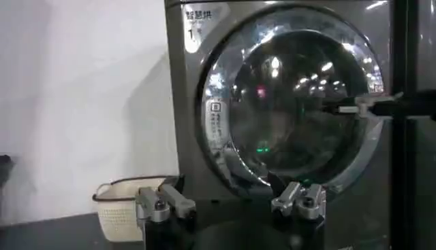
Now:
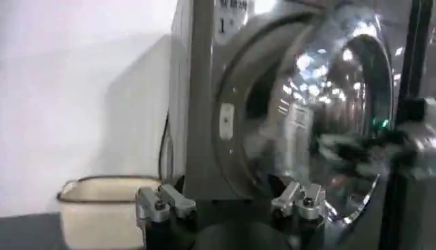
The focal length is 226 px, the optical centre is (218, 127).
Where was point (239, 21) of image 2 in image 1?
[206, 28]
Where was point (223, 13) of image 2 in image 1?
[190, 24]
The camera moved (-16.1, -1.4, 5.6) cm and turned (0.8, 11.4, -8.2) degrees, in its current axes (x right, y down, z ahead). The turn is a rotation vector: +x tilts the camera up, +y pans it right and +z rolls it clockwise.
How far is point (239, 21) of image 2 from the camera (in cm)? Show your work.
Same point in image 1: (206, 28)
Lens distortion: small
With the camera's turn undone = (206, 28) rotated by (-0.8, -11.4, 8.2) degrees = (175, 25)
Parallax in x = 175 - 239 = -64 px
Pixels from centre = 175 - 218 = -43 px
Depth = (focal length × move right - pixels from centre × move ahead) / parallax = (226 × (-16.1) - (-43) × 5.6) / (-64) = (-3638.6 - (-240.8)) / (-64) = -3397.8 / (-64) = 53.1 cm
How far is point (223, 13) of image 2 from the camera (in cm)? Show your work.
Same point in image 1: (190, 24)
Lens distortion: small
With the camera's turn undone = (190, 24) rotated by (-0.8, -11.4, 8.2) degrees = (159, 18)
Parallax in x = 159 - 223 = -64 px
Pixels from centre = 159 - 218 = -59 px
Depth = (focal length × move right - pixels from centre × move ahead) / parallax = (226 × (-16.1) - (-59) × 5.6) / (-64) = (-3638.6 - (-330.4)) / (-64) = -3308.2 / (-64) = 51.7 cm
